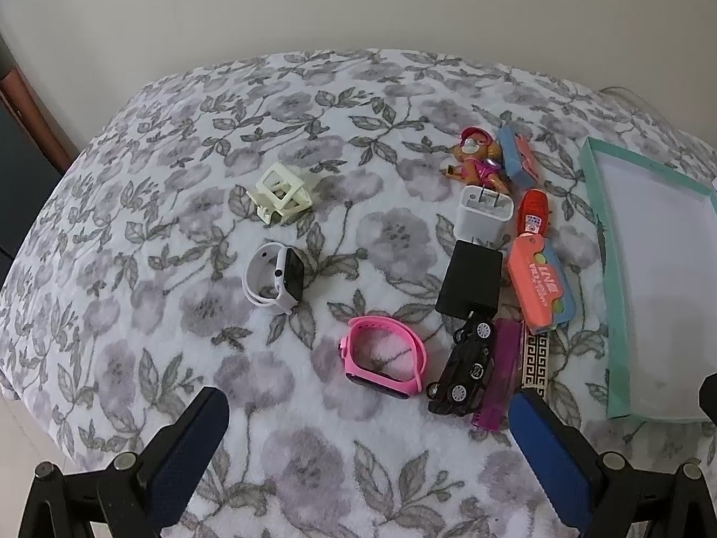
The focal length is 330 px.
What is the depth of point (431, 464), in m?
0.198
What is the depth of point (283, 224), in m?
0.295
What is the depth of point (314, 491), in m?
0.195
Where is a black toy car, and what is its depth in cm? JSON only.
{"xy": [459, 391], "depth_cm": 18.8}
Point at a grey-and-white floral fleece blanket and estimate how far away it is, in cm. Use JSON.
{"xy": [339, 503], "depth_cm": 19.1}
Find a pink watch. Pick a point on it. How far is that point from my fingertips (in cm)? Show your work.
Where the fingertips would meet: at (365, 381), depth ≈ 13.1 cm
Pink watch: at (378, 381), depth ≈ 20.8 cm
Forward = object depth - fingertip depth = 20.8 - 13.1 = 7.7 cm
Right of the fingertips ≈ 0.8 cm
Down from the fingertips ≈ 2.1 cm
Total distance = √(forward² + right² + down²) = √(7.7² + 0.8² + 2.1²) = 8.0 cm
